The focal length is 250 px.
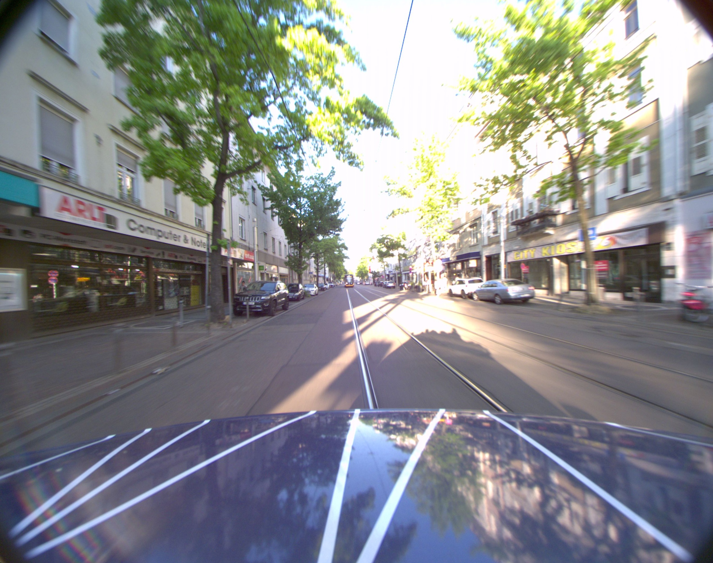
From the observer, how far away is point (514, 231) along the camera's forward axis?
67.9 feet

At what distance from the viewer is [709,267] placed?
963 centimetres

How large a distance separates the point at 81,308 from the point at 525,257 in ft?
80.8

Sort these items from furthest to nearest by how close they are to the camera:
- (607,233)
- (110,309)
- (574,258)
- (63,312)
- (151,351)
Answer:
(574,258), (607,233), (110,309), (63,312), (151,351)

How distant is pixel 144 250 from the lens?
11249mm

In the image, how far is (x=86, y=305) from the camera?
913 centimetres

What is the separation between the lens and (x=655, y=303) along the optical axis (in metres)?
11.2

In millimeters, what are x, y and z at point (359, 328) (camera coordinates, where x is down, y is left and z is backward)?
(1567, -72, -8923)

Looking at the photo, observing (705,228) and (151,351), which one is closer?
(151,351)

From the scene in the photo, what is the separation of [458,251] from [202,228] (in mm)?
26854

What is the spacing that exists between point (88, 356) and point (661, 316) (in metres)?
17.9

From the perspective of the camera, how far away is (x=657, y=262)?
12.6 meters

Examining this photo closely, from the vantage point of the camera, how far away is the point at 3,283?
6.64m

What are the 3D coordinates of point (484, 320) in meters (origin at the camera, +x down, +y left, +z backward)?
(1.39, -4.90, -9.71)

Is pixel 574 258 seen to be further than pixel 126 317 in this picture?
Yes

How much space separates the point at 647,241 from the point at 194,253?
70.6ft

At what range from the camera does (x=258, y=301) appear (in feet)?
38.6

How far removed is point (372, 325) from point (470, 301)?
1147 cm

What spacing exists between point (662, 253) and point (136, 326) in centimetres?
2206

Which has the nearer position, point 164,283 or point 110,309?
point 110,309

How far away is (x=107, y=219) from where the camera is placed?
768 centimetres

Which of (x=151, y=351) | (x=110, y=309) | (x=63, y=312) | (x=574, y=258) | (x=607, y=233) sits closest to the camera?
(x=151, y=351)

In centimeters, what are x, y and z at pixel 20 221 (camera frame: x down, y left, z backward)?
(-142, 761, -565)
